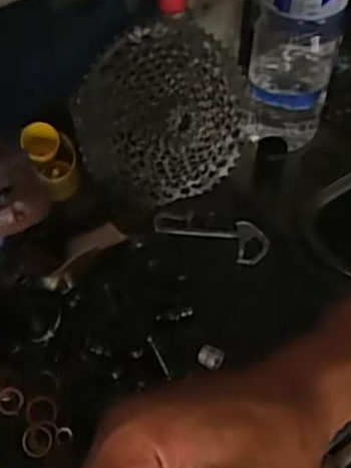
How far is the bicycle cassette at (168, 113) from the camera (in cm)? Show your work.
Opposite edges: (157, 20), (157, 207)
Physical size ≈ 20.5 cm
Size in the image = 207 - 20 = 187 px
Focal length ≈ 640 px
Depth = focal length · physical size / size in the image = 640 · 20.5 / 187 = 70.2 cm
